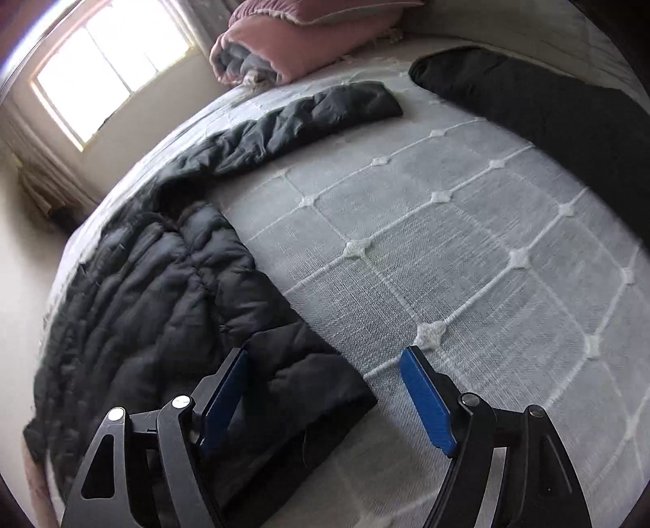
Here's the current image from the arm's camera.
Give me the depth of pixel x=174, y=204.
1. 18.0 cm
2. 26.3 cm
2
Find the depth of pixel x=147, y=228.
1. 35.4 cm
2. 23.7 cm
2
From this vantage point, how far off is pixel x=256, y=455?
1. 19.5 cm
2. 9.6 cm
2
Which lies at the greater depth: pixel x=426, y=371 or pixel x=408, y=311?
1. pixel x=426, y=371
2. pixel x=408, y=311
2
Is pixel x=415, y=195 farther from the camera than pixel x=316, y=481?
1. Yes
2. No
1
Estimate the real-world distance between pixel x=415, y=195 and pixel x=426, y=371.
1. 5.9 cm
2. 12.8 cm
2
